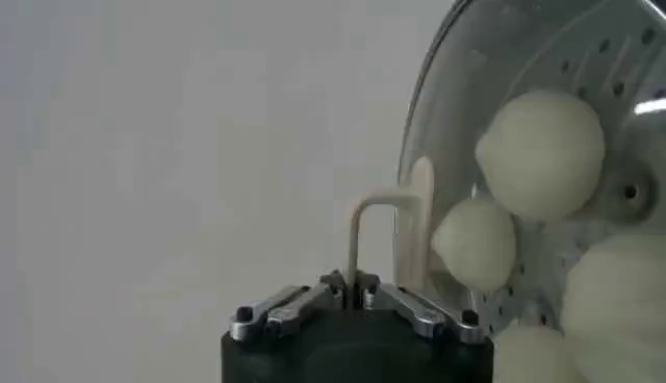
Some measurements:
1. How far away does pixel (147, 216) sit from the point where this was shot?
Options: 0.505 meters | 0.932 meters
0.505 meters
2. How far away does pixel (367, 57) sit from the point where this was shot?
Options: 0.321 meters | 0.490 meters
0.490 meters
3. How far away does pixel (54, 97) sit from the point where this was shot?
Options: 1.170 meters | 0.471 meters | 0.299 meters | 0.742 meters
0.471 meters
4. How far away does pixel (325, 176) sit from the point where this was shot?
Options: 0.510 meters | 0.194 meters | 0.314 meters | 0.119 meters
0.510 meters
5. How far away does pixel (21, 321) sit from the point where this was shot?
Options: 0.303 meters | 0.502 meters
0.502 meters
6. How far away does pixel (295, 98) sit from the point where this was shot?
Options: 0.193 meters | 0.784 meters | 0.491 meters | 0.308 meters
0.491 meters
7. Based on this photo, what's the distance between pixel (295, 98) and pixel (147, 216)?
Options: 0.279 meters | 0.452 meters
0.279 meters
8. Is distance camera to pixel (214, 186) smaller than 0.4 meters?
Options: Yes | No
No
